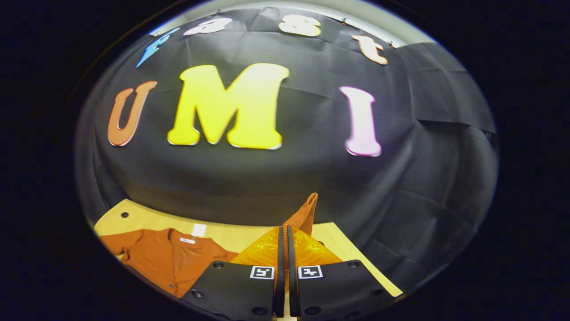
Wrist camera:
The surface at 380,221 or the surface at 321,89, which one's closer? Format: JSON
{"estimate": "surface at 321,89"}
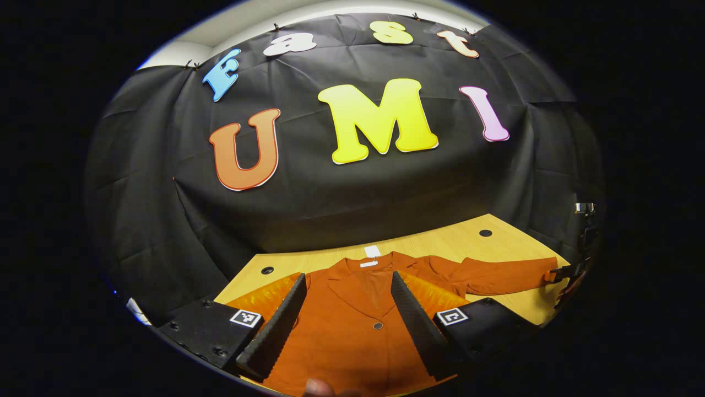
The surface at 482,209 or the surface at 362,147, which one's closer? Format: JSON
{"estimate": "surface at 362,147"}
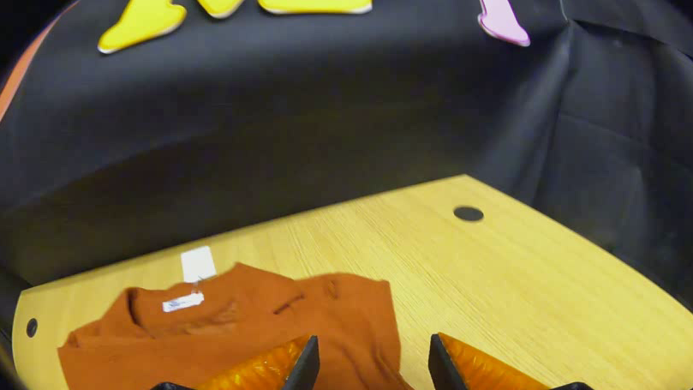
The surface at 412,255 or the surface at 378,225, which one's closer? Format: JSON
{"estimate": "surface at 412,255"}
